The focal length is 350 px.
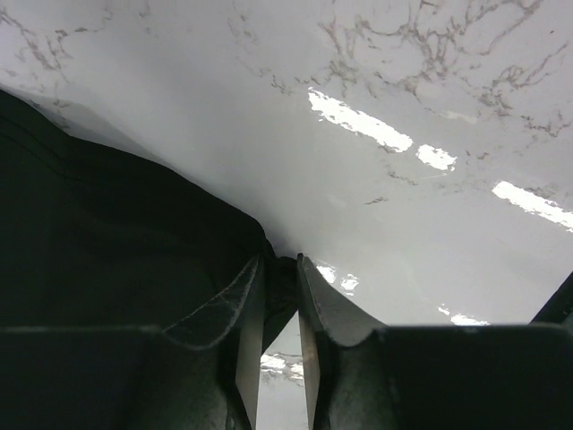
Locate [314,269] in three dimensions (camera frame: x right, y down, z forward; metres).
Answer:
(0.011, 0.019, 0.126)

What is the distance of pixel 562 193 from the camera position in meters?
0.148

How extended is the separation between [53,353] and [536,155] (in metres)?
0.169

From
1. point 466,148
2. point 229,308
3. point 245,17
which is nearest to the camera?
point 229,308

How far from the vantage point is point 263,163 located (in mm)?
137

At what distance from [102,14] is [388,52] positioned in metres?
0.099

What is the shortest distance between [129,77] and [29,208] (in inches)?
2.51

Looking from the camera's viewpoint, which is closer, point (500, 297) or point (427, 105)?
point (427, 105)

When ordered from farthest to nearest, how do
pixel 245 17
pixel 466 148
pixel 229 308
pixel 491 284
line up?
pixel 491 284 → pixel 466 148 → pixel 245 17 → pixel 229 308

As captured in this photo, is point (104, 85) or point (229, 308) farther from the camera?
point (104, 85)

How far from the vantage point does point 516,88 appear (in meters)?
0.131

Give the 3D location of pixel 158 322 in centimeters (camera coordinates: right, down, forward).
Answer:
(-5.6, 4.8, 15.6)

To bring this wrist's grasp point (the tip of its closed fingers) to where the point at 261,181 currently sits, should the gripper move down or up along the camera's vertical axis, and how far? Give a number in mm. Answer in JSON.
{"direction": "up", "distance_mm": 34}

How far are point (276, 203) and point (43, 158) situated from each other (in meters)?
0.088

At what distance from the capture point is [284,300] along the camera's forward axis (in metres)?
0.158

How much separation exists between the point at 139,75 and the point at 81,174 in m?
0.043

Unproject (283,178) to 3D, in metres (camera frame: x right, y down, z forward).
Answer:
(-0.001, -0.015, 0.140)

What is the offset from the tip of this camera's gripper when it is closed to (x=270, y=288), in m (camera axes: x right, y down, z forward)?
(-0.004, 0.011, 0.005)

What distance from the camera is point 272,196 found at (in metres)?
0.142

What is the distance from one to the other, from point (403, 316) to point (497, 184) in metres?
0.073

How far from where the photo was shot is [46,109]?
4.96 inches

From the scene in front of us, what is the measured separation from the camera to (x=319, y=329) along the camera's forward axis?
0.074 meters

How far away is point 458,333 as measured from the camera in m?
0.034

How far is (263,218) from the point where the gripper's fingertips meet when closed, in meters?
0.021

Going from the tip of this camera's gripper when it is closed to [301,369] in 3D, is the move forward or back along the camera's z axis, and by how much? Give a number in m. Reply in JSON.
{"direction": "forward", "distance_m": 0.029}

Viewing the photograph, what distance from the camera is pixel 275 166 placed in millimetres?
138

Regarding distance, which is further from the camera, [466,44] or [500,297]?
[500,297]
